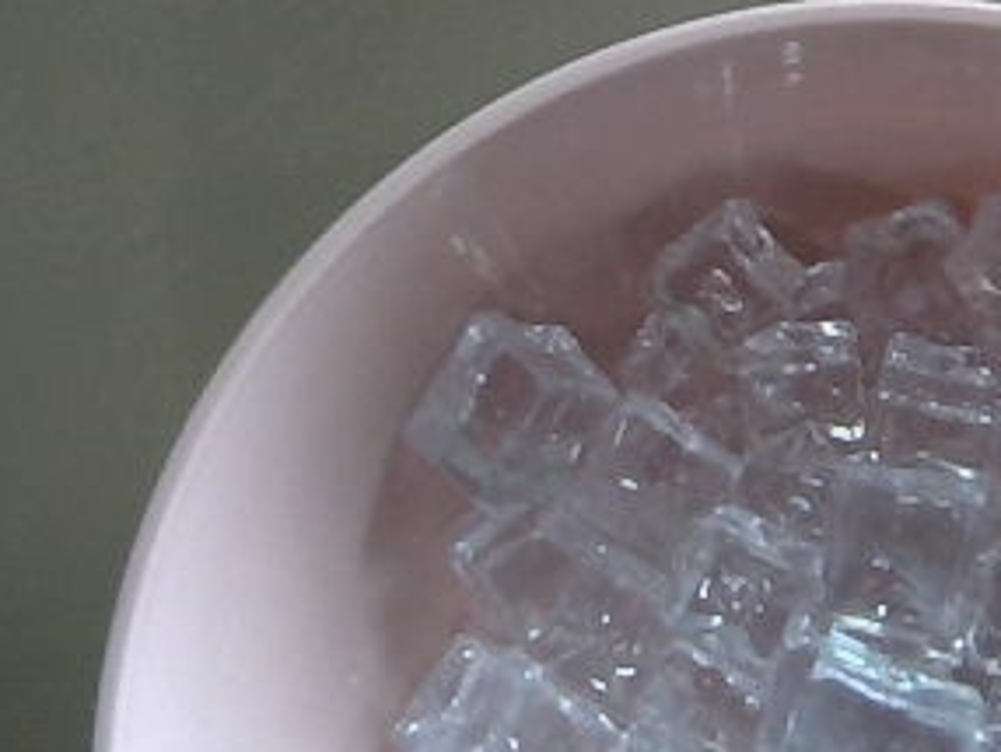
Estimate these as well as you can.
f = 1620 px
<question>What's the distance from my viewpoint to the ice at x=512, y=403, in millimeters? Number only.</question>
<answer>262</answer>
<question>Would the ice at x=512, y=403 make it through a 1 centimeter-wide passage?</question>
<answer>no</answer>
